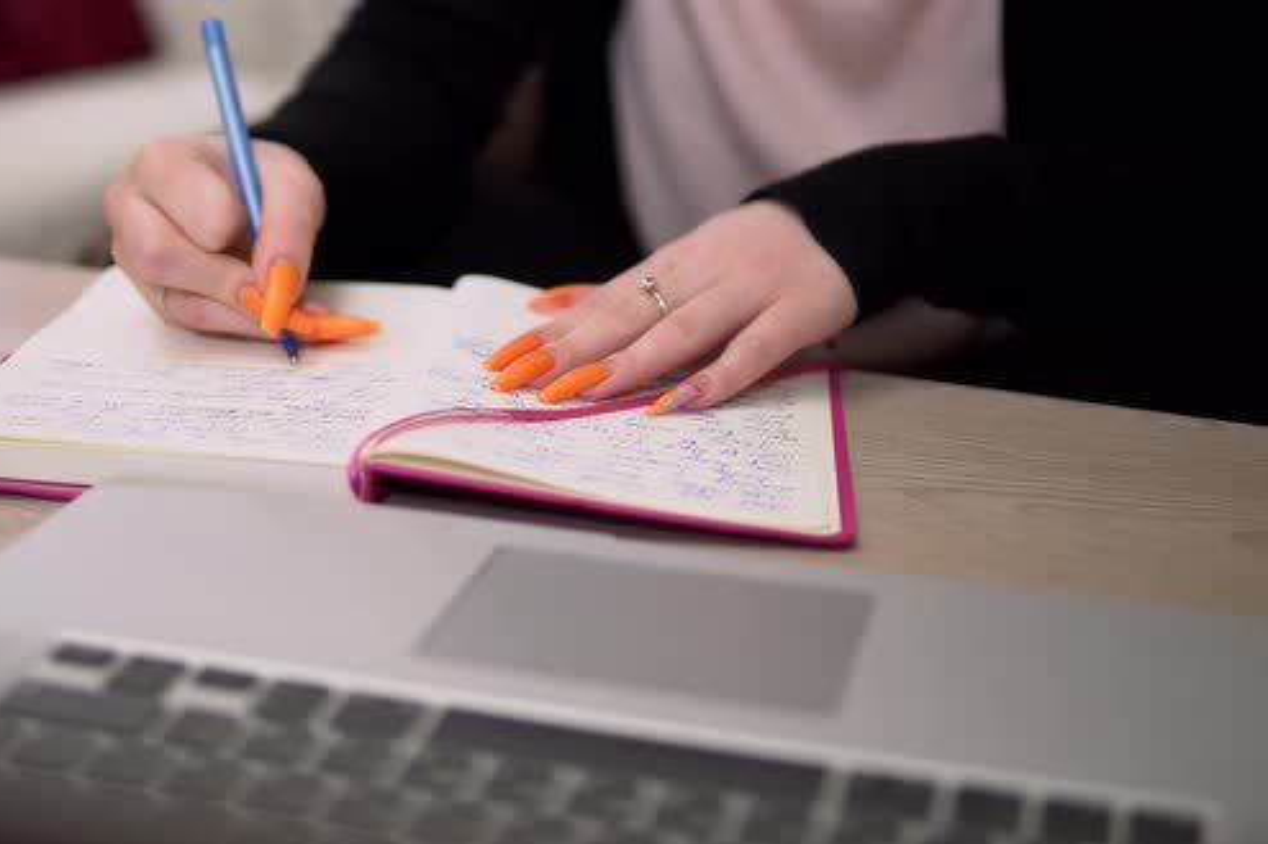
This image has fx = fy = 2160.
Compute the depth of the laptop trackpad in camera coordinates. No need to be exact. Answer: 56 cm from the camera.
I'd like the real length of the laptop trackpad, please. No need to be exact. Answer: Somewhere around 11 cm.
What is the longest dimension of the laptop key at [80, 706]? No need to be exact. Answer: I make the laptop key at [80, 706] about 4 cm.
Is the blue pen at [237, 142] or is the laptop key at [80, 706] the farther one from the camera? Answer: It's the blue pen.
